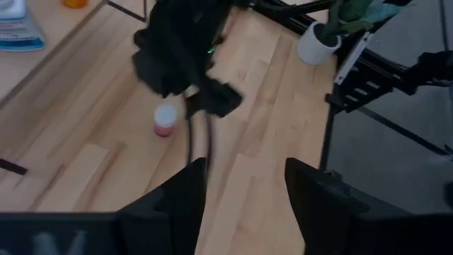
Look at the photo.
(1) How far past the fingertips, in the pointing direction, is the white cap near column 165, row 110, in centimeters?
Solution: 29.2 centimeters
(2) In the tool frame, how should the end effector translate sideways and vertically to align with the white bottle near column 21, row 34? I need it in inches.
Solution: 10.2 inches left, 2.8 inches up
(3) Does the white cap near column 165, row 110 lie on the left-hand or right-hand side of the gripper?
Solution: Left
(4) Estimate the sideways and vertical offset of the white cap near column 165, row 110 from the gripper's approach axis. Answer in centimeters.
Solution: 12.0 centimeters left, 5.1 centimeters down
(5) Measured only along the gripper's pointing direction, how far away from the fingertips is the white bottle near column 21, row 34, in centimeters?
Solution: 20.0 centimeters
